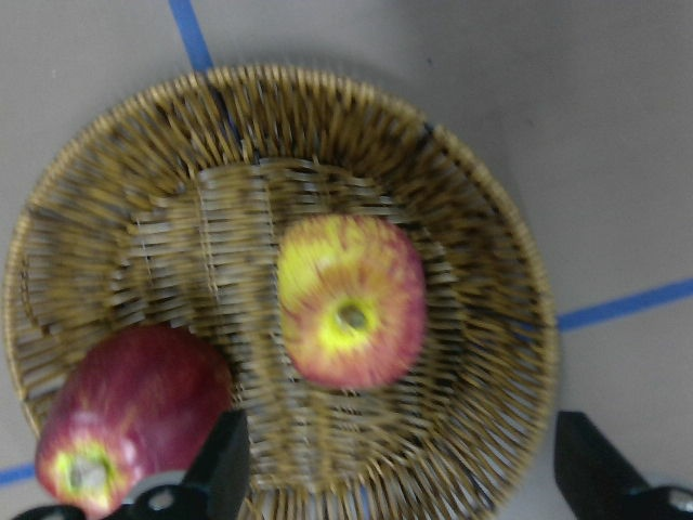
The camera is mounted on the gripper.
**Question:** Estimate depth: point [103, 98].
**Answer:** about 236 mm

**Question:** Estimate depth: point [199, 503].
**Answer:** about 108 mm

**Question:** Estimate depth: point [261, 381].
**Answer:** about 263 mm

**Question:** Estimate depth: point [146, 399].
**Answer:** about 196 mm

